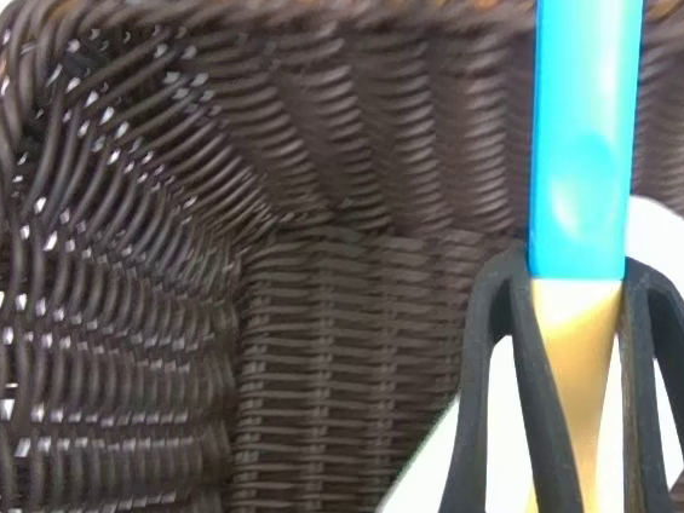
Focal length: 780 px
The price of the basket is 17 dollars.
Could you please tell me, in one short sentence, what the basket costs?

The basket costs 17 dollars.

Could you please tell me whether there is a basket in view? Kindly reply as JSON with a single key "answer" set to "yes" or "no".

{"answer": "yes"}

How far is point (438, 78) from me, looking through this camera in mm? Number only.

202

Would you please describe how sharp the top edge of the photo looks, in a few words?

Soft and blurry

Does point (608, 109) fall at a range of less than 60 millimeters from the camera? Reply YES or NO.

NO

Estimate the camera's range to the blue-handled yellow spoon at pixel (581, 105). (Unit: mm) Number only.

109

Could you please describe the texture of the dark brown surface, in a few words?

Woven, wicker-like strands

